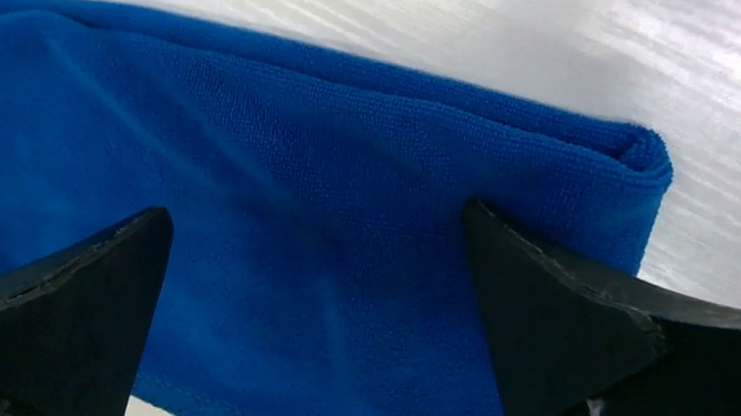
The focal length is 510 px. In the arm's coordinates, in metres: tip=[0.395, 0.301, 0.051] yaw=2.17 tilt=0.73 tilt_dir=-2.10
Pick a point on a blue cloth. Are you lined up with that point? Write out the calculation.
Blue cloth: at (344, 170)
Going straight down, the gripper lands at: (326, 205)
Error right in the picture ≈ 0.006 m
Error up in the picture ≈ 0.013 m
Picture right, in the arm's axes = (cos(yaw), sin(yaw)) = (cos(2.17), sin(2.17)) = (-0.564, 0.826)
Picture up, in the arm's axes = (-sin(yaw), cos(yaw)) = (-0.826, -0.564)
Move = error right * picture right + error up * picture up = 0.006 * (-0.564, 0.826) + 0.013 * (-0.826, -0.564) = (-0.014, -0.002) m
New position = tip + move = (0.395, 0.301) + (-0.014, -0.002) = (0.381, 0.299) m
Distance to move = sqrt((-0.014)^2 + (-0.002)^2) = 0.014 m
Lined up (within 0.02 m)? 0.014 < 0.02, so yes
